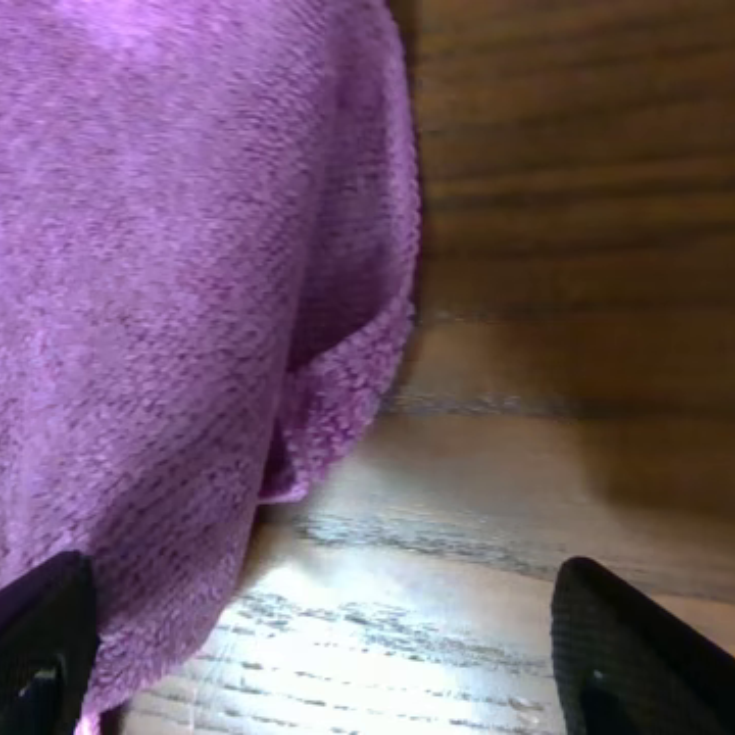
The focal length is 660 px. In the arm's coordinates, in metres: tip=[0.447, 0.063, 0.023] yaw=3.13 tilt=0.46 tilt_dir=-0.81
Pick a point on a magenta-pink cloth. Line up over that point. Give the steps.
Magenta-pink cloth: pixel (45, 207)
Where the gripper would land: (374, 531)
Gap right in the picture ≈ -0.065 m
Gap up in the picture ≈ 0.061 m
Picture right, in the arm's axes = (cos(yaw), sin(yaw)) = (cos(3.13), sin(3.13)) = (-1.000, 0.012)
Picture up, in the arm's axes = (-sin(yaw), cos(yaw)) = (-0.012, -1.000)
Move = gap right · picture right + gap up · picture up = -0.065 · (-1.000, 0.012) + 0.061 · (-0.012, -1.000) = (0.064, -0.062) m
New position = tip + move = (0.447, 0.063) + (0.064, -0.062) = (0.511, 0.001) m
Distance to move = √(0.064² + (-0.062)²) = 0.089 m
Lined up already (within 0.02 m)? 0.089 ≥ 0.02, so no
